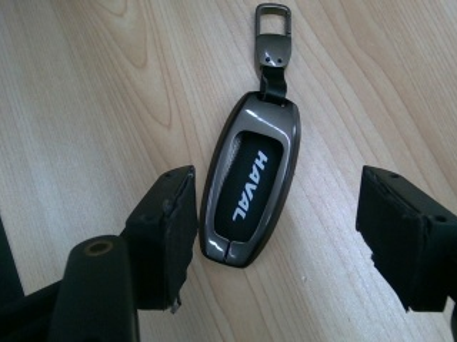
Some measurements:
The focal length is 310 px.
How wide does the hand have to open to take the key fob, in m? About 0.040 metres.
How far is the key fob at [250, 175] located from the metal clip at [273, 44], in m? About 0.075 metres.
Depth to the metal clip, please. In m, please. About 0.173 metres.
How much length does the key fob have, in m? About 0.082 metres.
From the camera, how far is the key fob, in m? About 0.159 metres.
